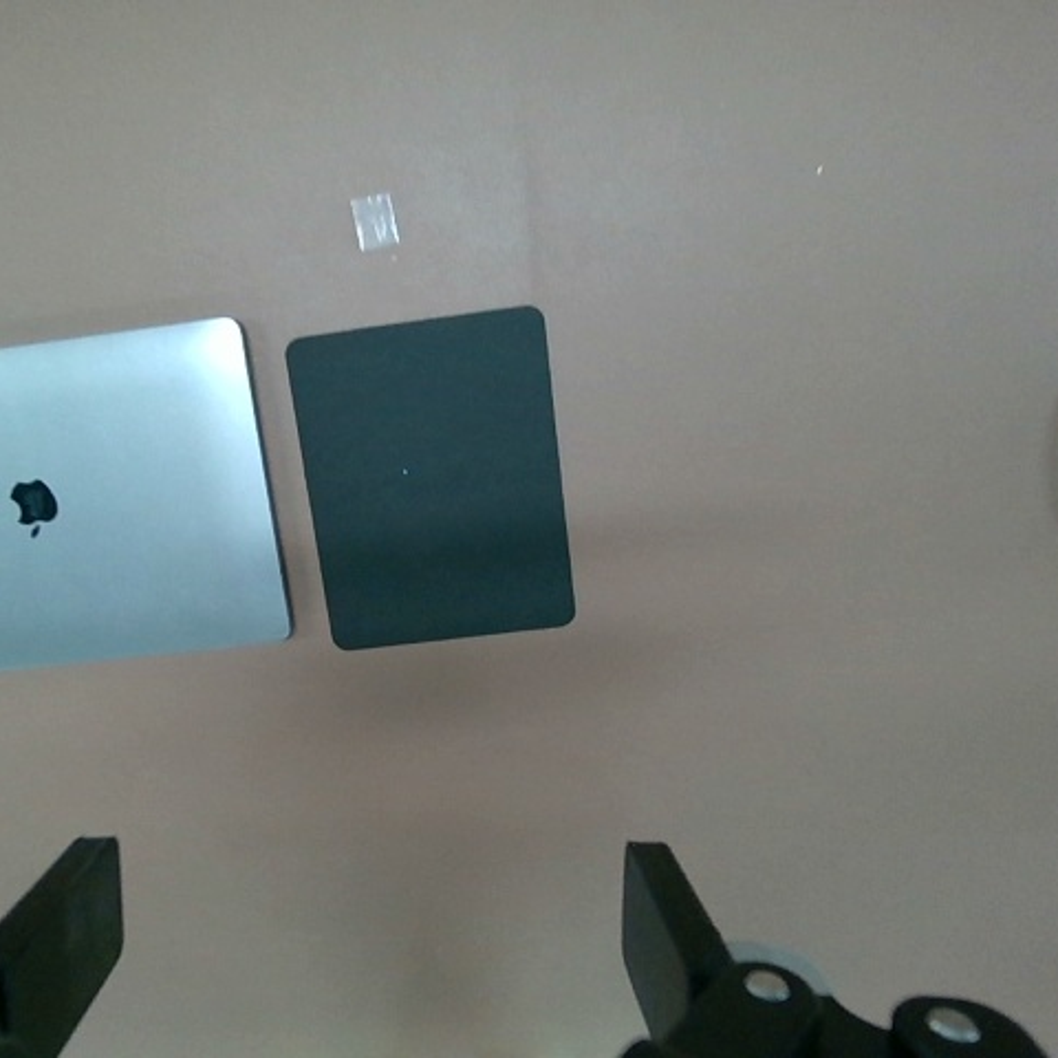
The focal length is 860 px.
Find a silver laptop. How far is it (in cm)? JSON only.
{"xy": [56, 501], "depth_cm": 55.5}
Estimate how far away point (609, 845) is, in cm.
59.8
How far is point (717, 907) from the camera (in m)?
0.604
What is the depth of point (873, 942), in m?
0.604
